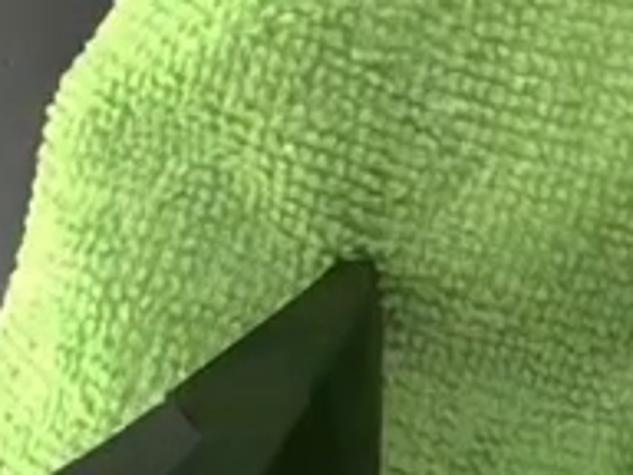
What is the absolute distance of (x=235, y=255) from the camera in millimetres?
117

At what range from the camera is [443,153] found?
0.378 feet

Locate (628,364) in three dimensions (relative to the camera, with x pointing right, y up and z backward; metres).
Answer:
(0.034, -0.014, -0.114)

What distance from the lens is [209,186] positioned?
0.116 metres

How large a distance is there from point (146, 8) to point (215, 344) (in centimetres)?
3.7

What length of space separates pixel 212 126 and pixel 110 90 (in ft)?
0.039

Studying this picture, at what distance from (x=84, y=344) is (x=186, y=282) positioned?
12mm

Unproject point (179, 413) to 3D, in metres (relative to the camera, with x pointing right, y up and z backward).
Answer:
(-0.009, -0.012, -0.075)

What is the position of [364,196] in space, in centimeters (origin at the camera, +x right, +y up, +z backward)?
(0.5, 0.5, -11.6)

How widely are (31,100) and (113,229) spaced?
3.52 inches

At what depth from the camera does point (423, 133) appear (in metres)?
0.115

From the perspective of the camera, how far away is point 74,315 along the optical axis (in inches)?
4.63

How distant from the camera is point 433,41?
11.5 centimetres

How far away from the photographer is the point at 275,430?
0.236ft

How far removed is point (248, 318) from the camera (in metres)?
0.116

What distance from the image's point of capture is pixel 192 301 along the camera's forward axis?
116 mm

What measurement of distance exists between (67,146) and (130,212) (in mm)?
10

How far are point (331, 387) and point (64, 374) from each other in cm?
4.6
